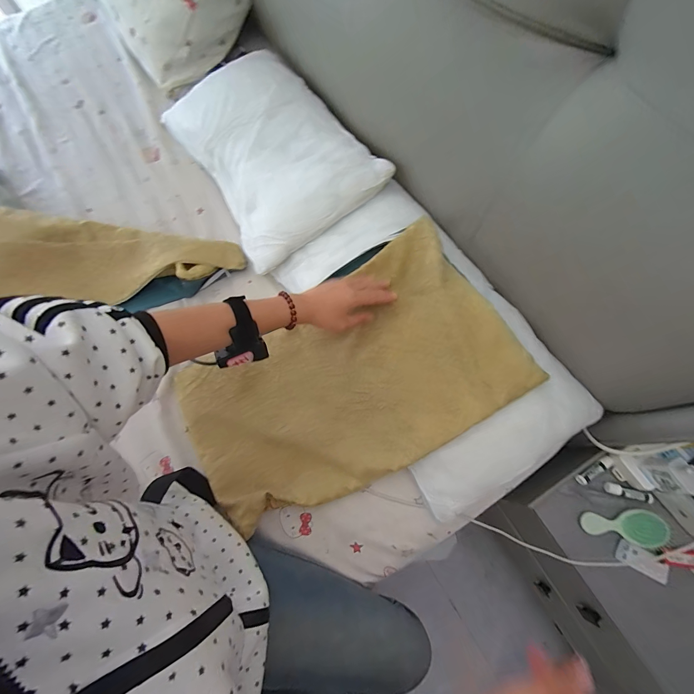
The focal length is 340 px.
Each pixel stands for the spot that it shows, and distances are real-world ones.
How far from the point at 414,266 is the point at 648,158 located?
292 millimetres

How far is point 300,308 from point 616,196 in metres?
0.419

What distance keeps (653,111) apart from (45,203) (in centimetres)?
106.2

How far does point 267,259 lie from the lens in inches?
24.68

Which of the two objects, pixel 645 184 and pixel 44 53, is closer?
pixel 645 184

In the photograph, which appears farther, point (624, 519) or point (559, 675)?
point (624, 519)

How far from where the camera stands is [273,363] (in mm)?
617

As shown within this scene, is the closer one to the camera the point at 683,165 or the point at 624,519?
the point at 683,165

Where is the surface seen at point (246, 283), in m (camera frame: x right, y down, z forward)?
(-0.202, -0.128, 0.680)

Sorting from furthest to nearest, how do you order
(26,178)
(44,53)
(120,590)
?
(44,53)
(26,178)
(120,590)

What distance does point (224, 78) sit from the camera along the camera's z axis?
73.6 centimetres

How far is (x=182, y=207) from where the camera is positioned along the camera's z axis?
743mm

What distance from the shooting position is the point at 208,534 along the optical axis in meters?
0.437

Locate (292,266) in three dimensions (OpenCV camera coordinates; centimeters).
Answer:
(-10.3, -15.1, 63.4)

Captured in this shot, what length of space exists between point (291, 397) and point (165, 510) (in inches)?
11.60

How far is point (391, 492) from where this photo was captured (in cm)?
53.9

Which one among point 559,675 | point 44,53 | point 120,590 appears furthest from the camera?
point 44,53

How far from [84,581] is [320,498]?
0.353 meters

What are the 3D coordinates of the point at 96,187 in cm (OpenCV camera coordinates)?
(-57.5, -36.6, 77.5)

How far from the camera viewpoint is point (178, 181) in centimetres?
75.9

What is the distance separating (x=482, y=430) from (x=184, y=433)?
0.491 m

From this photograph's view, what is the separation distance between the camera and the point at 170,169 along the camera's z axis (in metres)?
0.767

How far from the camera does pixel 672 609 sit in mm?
523
